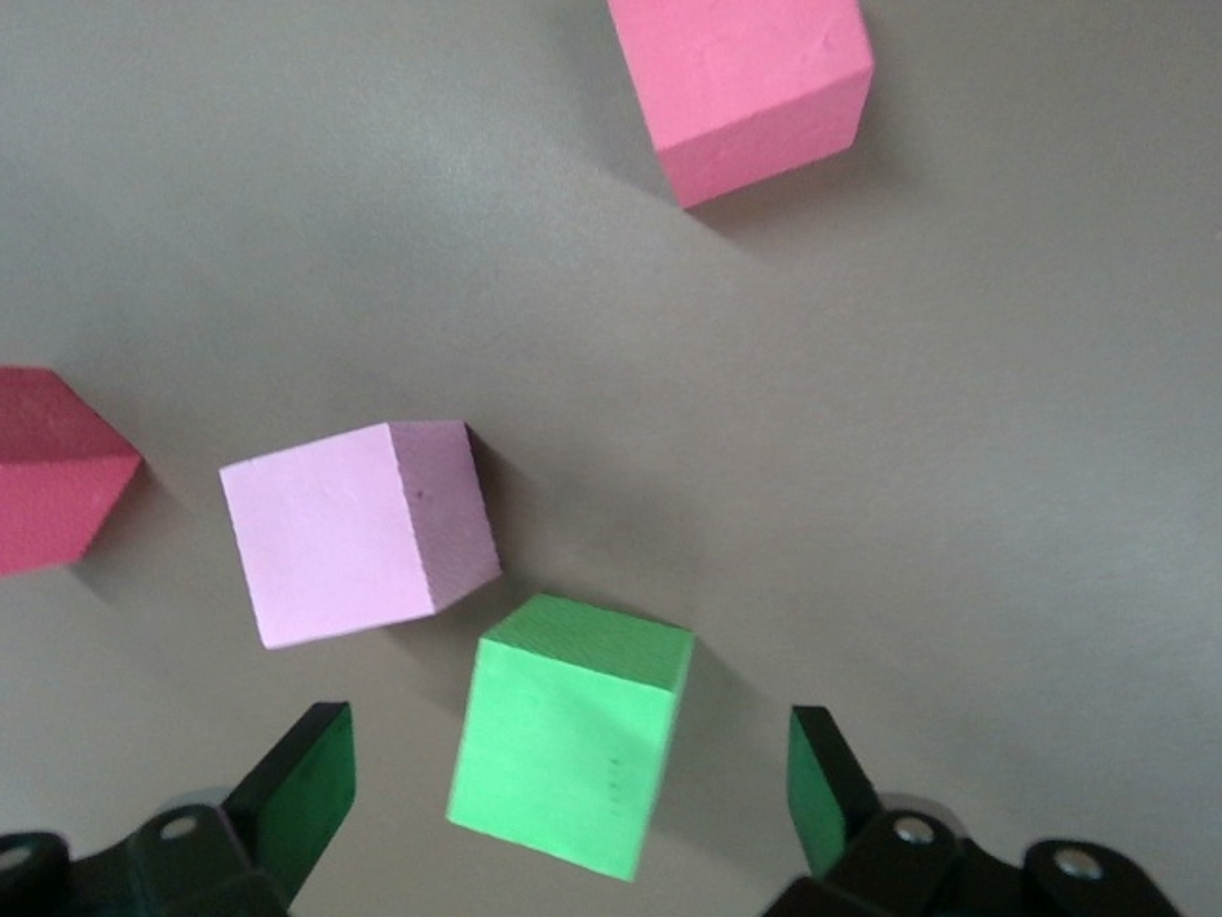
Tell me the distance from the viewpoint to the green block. 21.9 cm.
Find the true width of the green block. About 6.1 cm.
